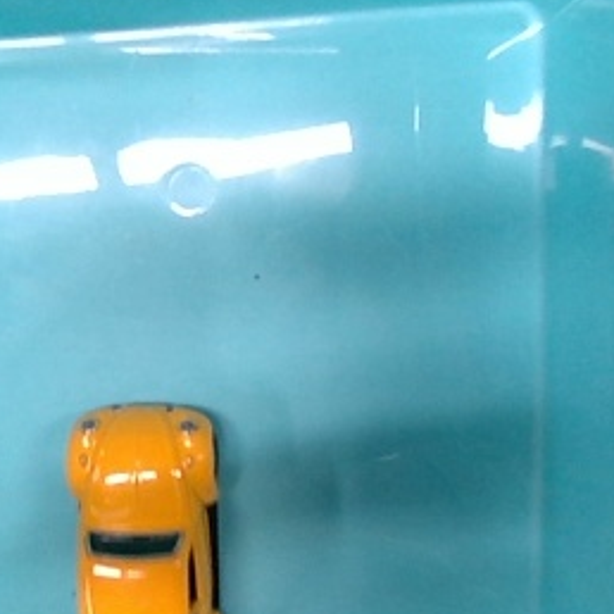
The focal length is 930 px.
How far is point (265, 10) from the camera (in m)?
0.273
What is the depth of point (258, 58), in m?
0.282
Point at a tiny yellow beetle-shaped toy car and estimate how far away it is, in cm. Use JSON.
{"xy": [146, 589], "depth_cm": 27.9}
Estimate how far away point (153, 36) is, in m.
0.283
